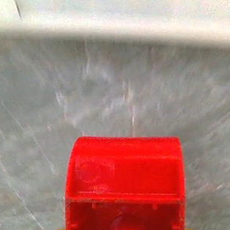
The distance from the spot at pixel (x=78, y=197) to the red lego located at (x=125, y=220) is 14 mm.
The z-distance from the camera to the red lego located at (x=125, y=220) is 77 mm.
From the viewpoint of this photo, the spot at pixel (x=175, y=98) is 139 mm away.
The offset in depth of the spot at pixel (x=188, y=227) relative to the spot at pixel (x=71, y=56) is -21 mm.
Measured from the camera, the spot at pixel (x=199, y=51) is 140 mm away.
